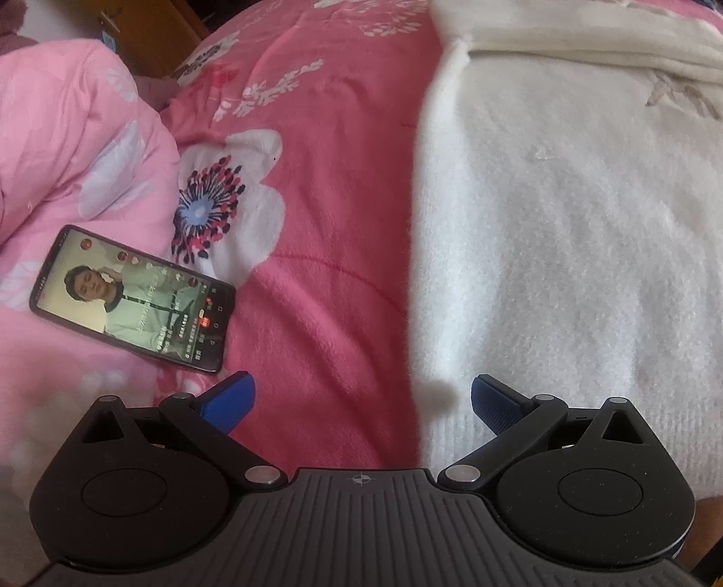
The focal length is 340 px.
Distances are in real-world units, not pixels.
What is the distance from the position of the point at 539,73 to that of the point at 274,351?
303 mm

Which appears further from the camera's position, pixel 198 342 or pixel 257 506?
pixel 198 342

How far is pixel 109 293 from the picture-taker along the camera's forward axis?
0.189 meters

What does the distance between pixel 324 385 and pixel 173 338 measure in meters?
0.115

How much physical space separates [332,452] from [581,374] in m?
0.137

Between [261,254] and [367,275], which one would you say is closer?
[367,275]

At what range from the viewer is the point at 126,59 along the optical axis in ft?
3.643

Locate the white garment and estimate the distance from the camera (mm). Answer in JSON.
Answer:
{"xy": [565, 235], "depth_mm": 163}

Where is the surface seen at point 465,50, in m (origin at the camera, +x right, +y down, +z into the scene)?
(0.089, -0.212, 0.224)

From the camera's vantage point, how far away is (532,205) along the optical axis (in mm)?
175

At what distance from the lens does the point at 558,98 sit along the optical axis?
19.5cm

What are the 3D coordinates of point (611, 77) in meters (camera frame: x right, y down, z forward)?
(0.218, -0.192, 0.186)

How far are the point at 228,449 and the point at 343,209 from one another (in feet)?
0.611

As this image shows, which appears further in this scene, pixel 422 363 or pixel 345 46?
pixel 345 46

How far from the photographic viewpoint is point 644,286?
0.138 metres

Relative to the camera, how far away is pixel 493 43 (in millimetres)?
221

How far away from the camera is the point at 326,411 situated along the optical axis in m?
0.179

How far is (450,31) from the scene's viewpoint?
23.2cm
